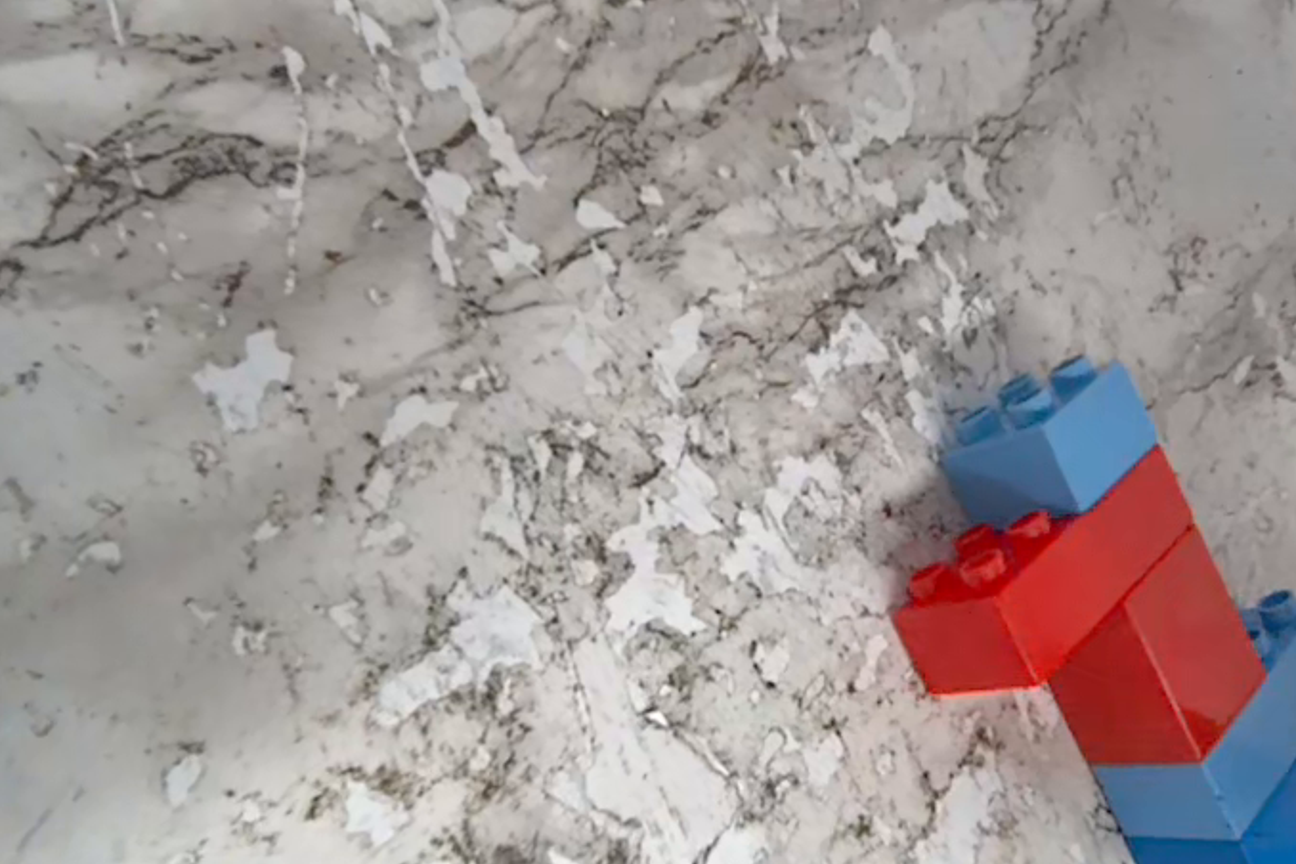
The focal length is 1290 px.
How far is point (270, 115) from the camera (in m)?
0.214
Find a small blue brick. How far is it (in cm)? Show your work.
Location: (1050, 446)
Opposite edges: (953, 489), (1142, 402)
Apparent size = √((1142 - 953)² + (489 - 402)²) = 208 px
Physical size ≈ 4.3 cm
Depth = focal length · physical size / apparent size = 1290 · 4.3 / 208 = 26.7 cm
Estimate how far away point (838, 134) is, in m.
0.287
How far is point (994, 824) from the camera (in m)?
0.284
